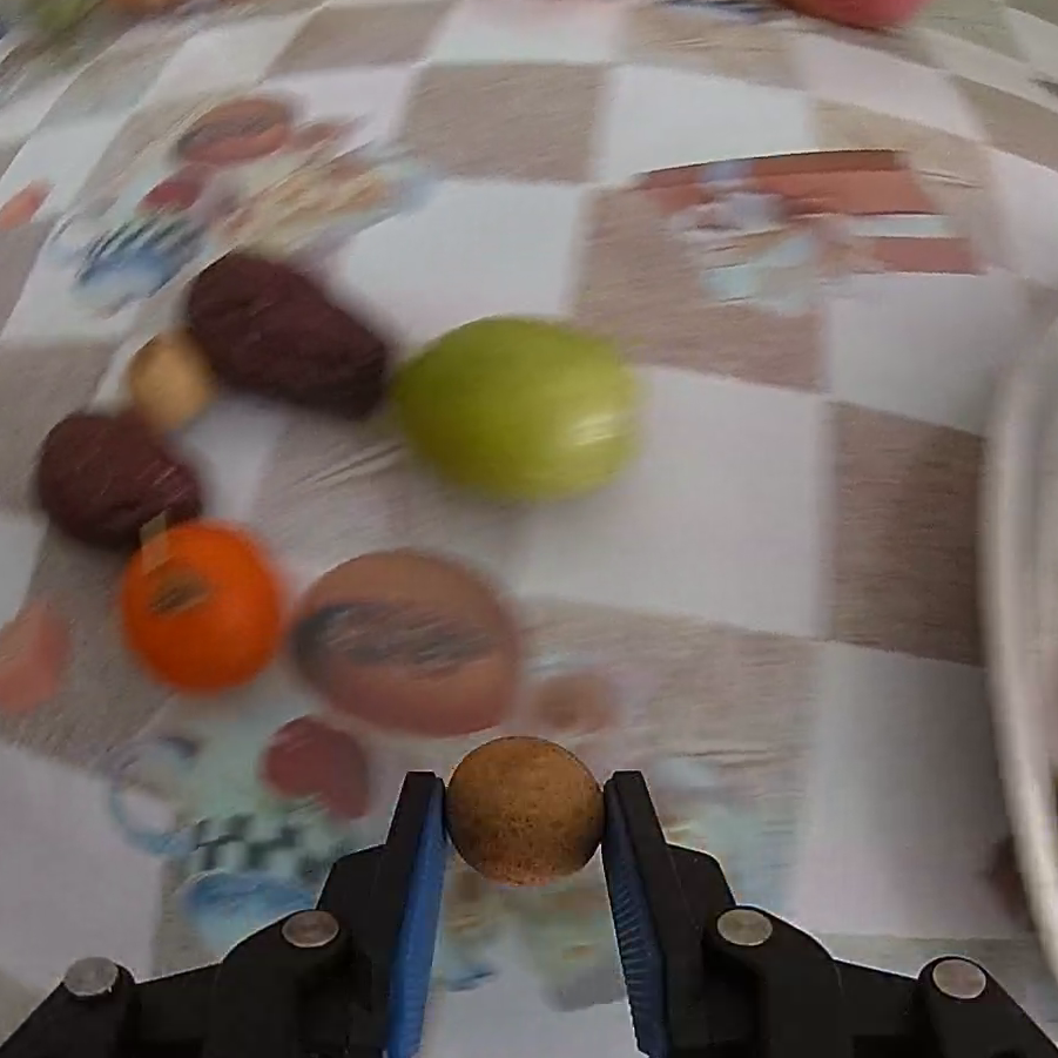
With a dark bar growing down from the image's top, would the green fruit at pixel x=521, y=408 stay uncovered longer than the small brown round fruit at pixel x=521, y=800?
no
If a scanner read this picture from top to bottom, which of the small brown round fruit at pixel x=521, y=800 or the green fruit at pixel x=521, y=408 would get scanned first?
the green fruit
